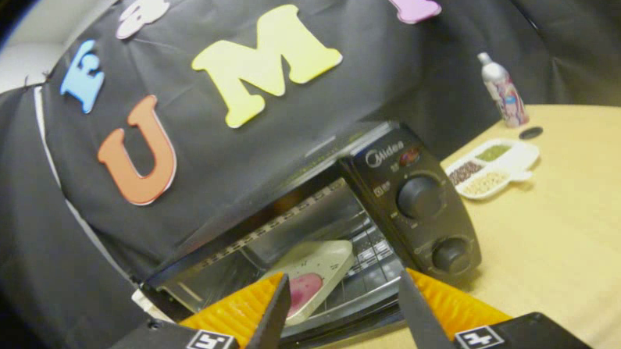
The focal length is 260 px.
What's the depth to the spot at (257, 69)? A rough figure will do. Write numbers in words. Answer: Fifty-five centimetres
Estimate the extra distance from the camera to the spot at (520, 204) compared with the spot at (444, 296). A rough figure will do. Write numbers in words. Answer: Fifteen centimetres
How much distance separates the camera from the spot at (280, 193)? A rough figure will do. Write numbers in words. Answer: Twenty centimetres
